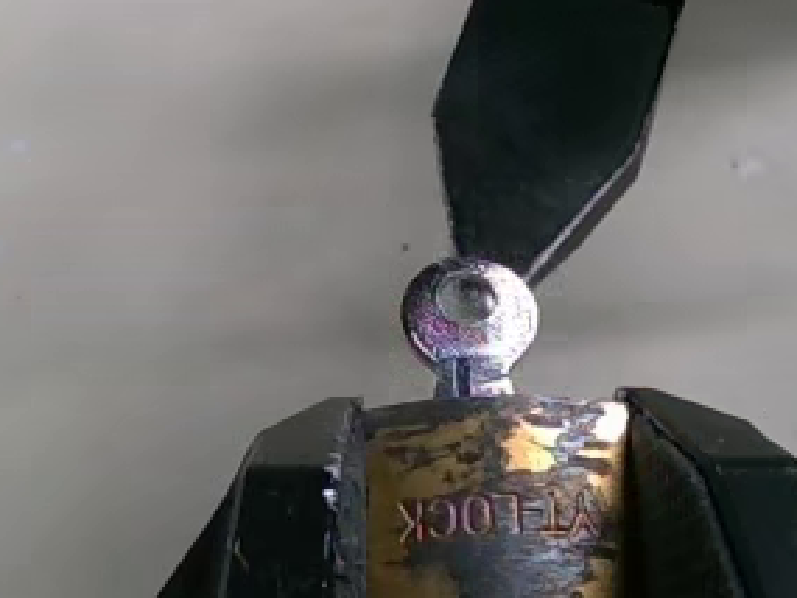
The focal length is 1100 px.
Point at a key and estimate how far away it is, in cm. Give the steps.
Location: (471, 317)
Endpoints: (404, 326), (538, 326)
Size in the image = 538 − 404 = 134 px
True size ≈ 1.3 cm
Depth = focal length × true size ÷ size in the image = 1100 × 1.3 ÷ 134 = 10.7 cm
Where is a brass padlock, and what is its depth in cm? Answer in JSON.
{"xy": [499, 563], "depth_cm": 8.6}
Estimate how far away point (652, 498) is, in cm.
8.5
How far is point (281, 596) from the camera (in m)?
0.067
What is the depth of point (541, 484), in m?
0.089
